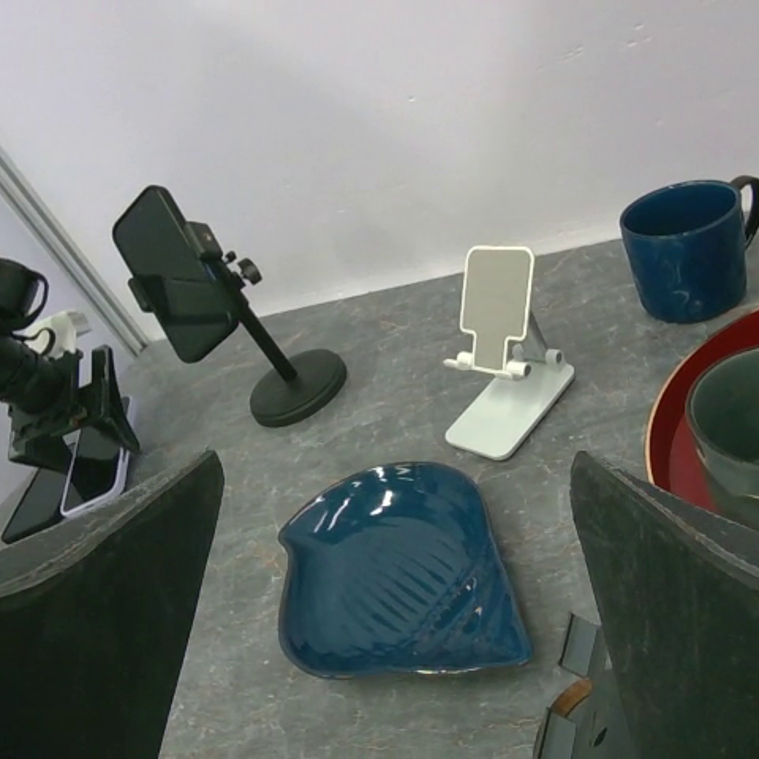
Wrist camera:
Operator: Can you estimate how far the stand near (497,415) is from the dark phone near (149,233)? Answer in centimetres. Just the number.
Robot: 34.0
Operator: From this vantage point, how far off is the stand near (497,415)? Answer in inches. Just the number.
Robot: 19.6
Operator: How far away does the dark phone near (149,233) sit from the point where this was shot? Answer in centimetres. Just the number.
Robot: 54.0
